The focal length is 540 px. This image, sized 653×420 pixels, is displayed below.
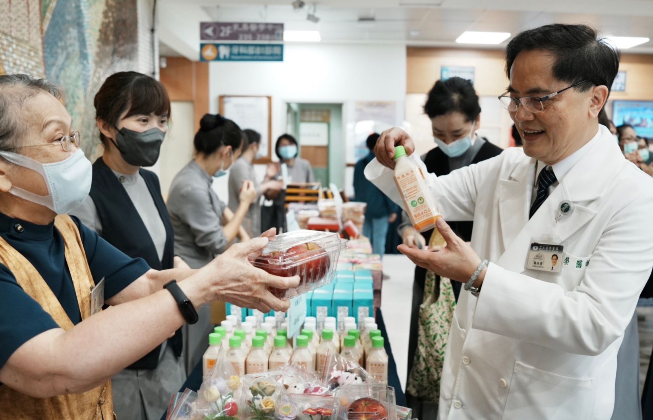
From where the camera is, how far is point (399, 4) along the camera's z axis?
627 cm

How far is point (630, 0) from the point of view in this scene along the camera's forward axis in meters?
6.04

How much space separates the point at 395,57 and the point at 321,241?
8947 millimetres

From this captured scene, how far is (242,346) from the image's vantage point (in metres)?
1.98

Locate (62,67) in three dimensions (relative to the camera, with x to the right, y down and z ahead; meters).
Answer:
(-1.84, -0.99, 3.69)

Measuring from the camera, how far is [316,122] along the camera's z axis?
10437mm

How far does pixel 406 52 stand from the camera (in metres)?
10.0

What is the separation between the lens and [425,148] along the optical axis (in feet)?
32.7

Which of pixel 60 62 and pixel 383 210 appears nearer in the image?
pixel 60 62

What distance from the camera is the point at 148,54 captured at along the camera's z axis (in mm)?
5791

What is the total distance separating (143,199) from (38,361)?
4.57 feet

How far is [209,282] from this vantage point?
125 centimetres

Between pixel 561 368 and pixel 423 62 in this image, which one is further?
pixel 423 62

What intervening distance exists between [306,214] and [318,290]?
223 cm

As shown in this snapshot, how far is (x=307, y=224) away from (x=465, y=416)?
2.86 metres

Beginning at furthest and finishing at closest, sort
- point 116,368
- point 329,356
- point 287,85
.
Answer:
point 287,85
point 329,356
point 116,368

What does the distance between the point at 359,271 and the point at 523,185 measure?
4.49ft

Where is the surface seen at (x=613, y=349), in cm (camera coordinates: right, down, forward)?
(82, 40, 159)

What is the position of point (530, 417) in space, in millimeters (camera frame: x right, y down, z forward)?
(575, 586, 1568)

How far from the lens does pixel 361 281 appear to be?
106 inches

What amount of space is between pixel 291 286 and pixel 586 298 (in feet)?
2.41

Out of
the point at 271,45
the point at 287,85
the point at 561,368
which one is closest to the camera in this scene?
the point at 561,368

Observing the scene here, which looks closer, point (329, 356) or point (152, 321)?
point (152, 321)
